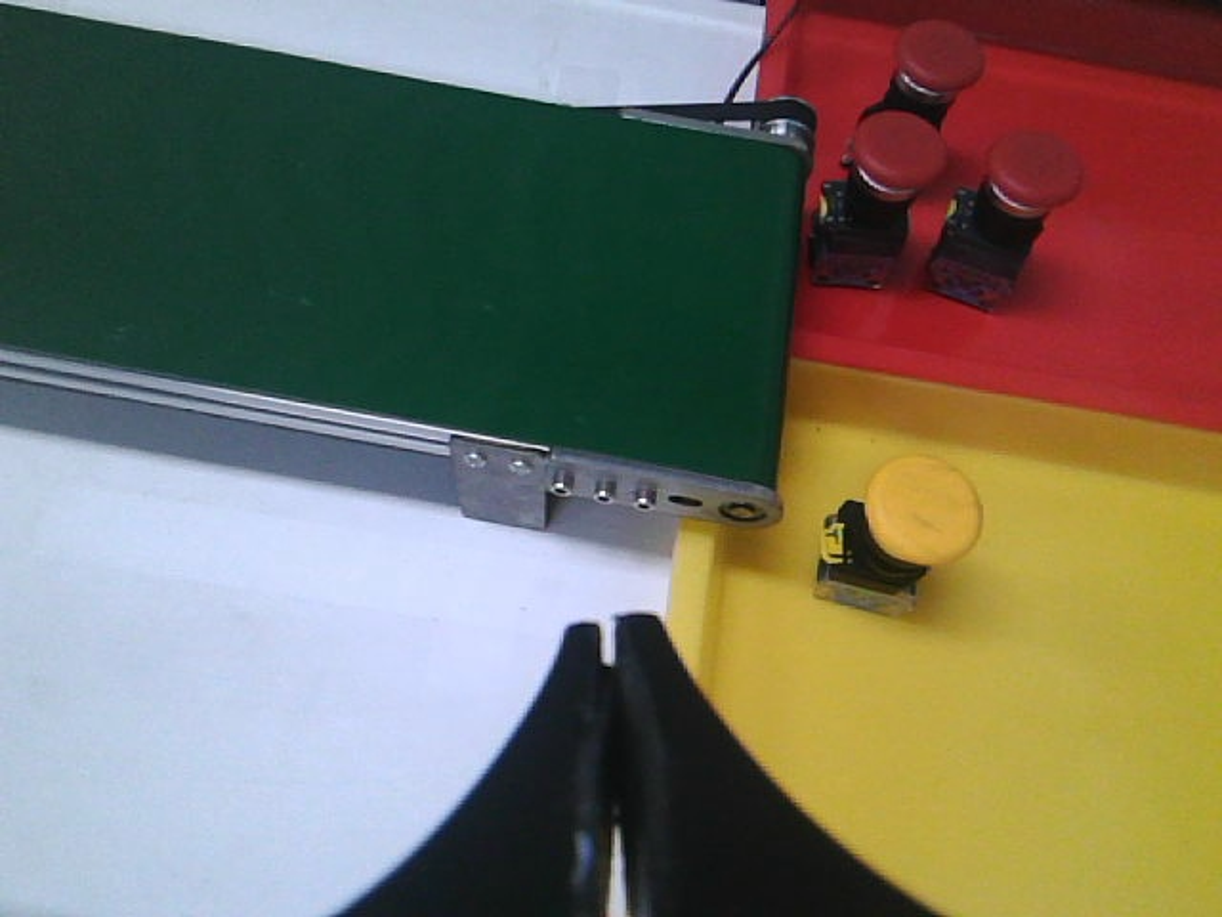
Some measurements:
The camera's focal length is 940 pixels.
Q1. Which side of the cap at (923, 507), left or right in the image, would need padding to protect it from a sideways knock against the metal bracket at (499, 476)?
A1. left

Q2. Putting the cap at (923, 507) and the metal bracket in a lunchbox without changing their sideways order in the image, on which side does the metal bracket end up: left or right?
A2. left

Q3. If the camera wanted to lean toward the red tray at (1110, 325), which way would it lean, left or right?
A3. right

